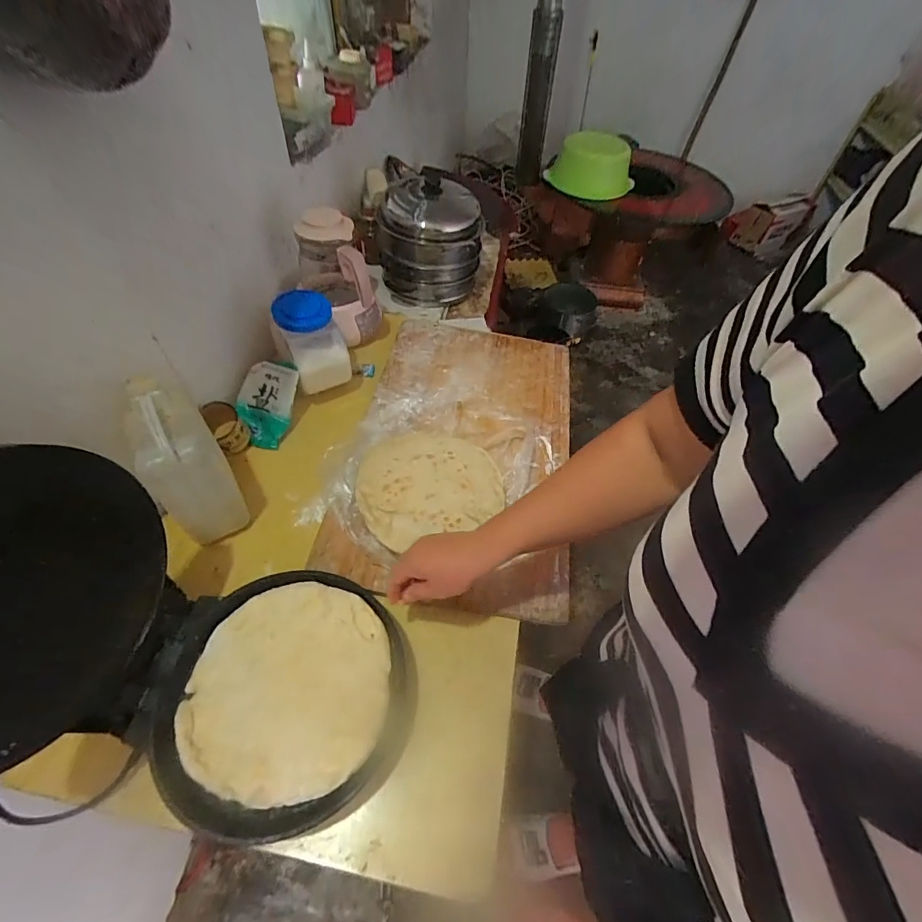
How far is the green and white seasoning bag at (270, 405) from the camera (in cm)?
84.0
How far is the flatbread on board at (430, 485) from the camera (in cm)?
71.2
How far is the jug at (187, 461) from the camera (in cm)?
63.5
